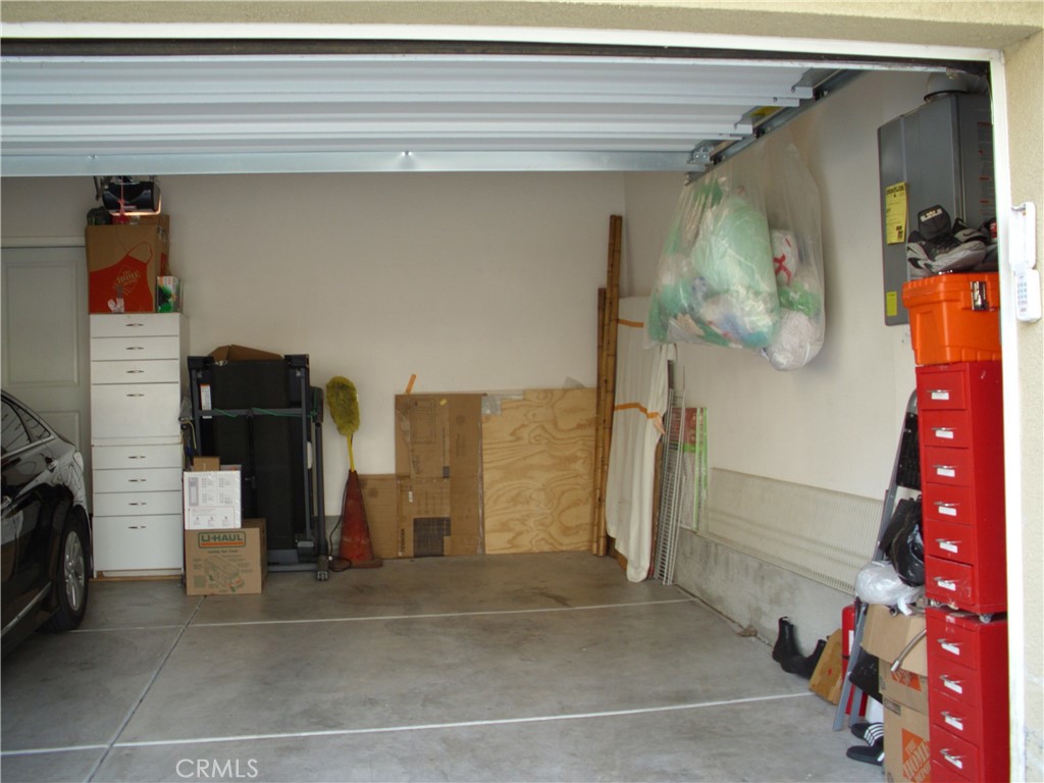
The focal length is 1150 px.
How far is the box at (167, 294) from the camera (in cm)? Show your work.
Endpoints: (169, 275), (169, 313)
Actual size ~ 26.1 cm
Apparent size = 313 - 275 = 38 px
Distance from the camera = focal length * actual size / apparent size = 1150 * 26.1 / 38 = 789.9 cm
